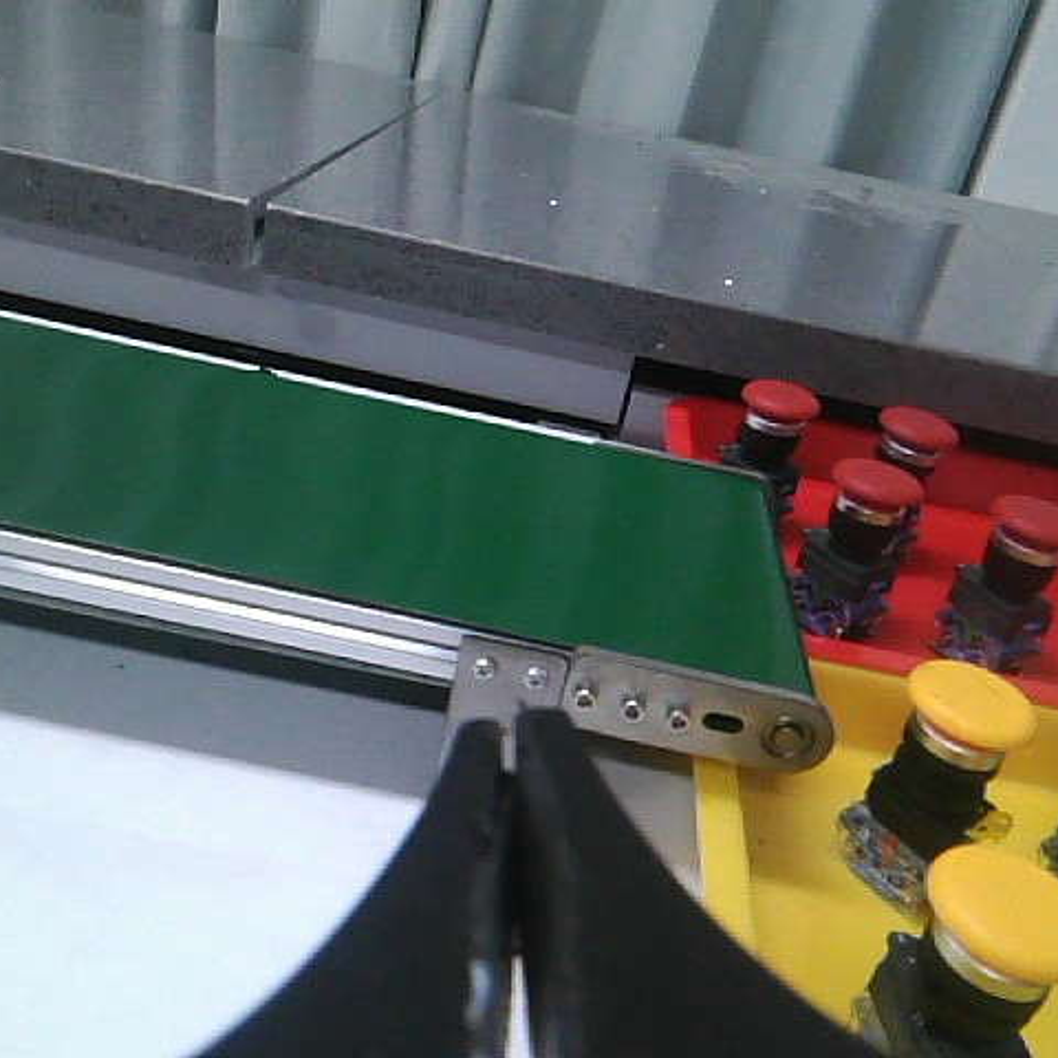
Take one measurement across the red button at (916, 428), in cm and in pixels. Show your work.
Actual span ≈ 3.5 cm
Endpoints: (882, 412), (951, 446)
Span in the image = √((951 − 882)² + (446 − 412)²) = 77 px
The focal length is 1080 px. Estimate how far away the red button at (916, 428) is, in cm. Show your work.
Distance = focal length × actual span ÷ span in the image = 1080 × 3.5 ÷ 77 = 49.1 cm
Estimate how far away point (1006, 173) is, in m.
1.161
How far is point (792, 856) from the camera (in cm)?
36.3
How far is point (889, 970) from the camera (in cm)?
28.5
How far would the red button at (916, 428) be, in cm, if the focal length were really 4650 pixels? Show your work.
Distance = focal length × actual span ÷ span in the image = 4650 × 3.5 ÷ 77 = 211.4 cm
